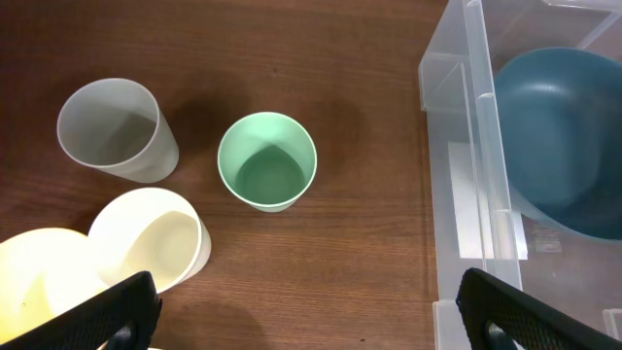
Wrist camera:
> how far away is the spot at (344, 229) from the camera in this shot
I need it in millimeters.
317 millimeters.
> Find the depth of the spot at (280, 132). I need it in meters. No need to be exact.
0.28 meters.
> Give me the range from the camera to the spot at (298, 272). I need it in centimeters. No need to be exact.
30 centimeters.
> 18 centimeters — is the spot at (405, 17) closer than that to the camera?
Nope.
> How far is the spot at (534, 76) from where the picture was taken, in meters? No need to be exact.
0.35 meters.
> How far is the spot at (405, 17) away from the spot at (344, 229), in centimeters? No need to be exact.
29 centimeters.
